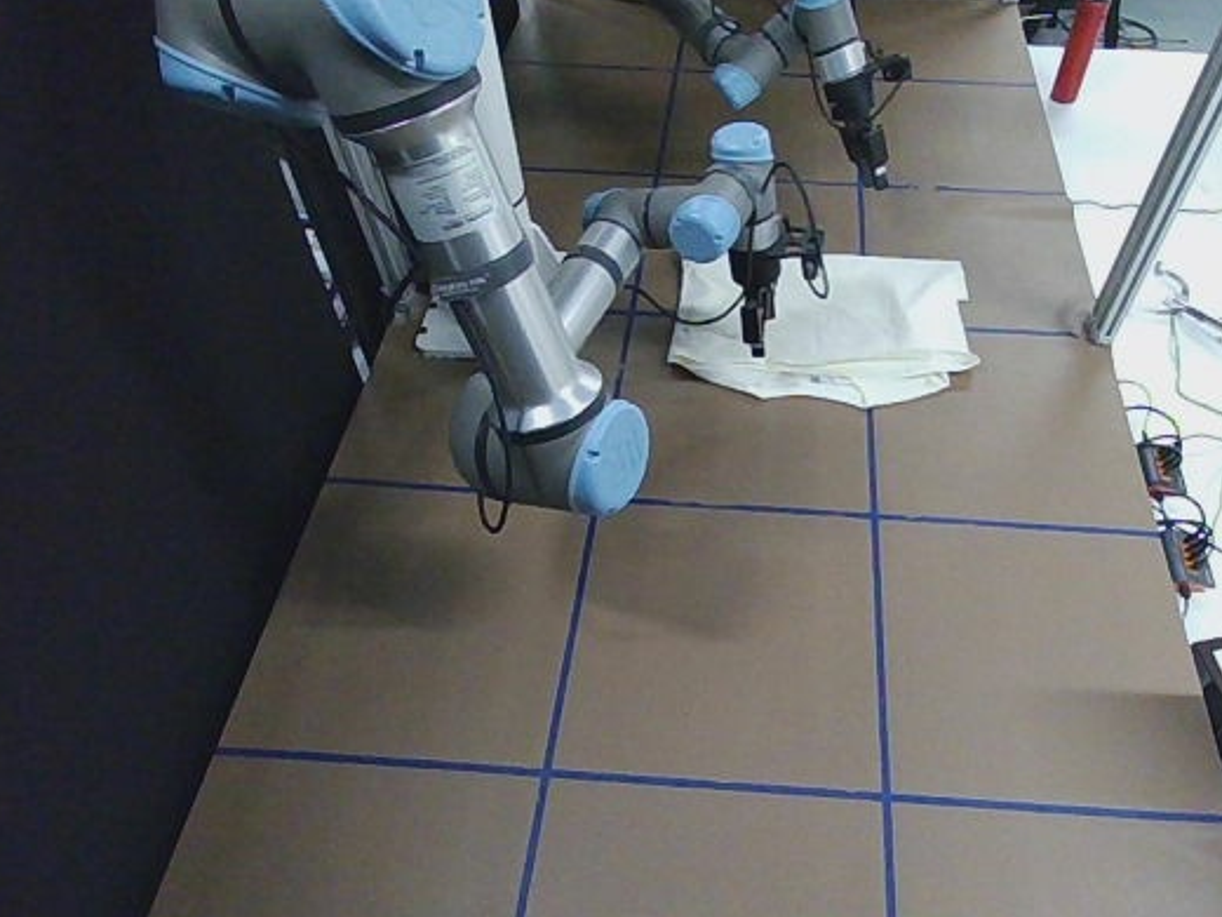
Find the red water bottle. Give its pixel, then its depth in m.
(1082, 43), 1.966 m
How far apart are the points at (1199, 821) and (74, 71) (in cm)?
136.7
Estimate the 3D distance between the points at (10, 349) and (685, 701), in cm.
74.8
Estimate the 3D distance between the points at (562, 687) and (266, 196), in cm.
74.2
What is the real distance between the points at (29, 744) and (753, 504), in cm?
85.1
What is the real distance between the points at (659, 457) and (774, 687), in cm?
40.4
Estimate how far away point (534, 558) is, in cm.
119.0
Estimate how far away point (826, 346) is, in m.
1.425
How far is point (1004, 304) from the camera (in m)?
1.496
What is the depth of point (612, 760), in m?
1.029
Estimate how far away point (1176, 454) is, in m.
1.364
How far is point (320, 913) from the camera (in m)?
0.931
